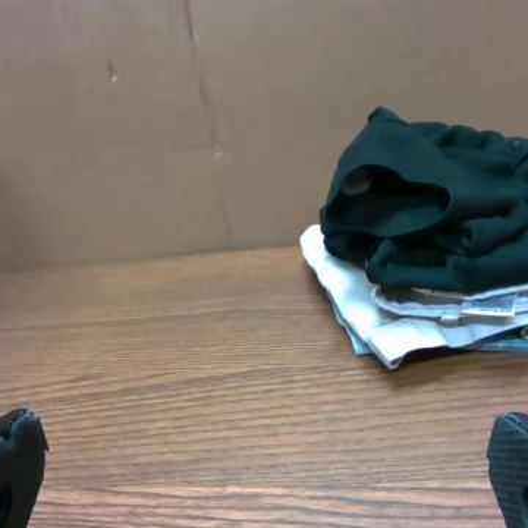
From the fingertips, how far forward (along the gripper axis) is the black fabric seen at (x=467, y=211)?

About 10.0 inches.

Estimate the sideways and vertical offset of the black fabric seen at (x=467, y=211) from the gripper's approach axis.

Shift 5.6 inches right and 1.5 inches down.

